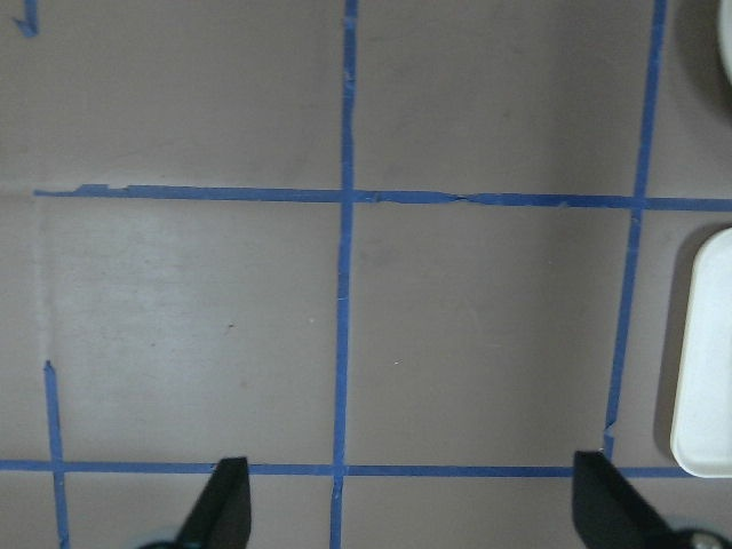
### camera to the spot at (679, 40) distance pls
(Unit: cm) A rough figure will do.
41 centimeters

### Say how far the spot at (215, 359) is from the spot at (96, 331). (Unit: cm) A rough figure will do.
10 centimeters

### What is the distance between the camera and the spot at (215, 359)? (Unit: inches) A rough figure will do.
18 inches

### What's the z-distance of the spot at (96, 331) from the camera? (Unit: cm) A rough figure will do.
44 centimeters

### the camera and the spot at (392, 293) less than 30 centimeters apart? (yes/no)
no

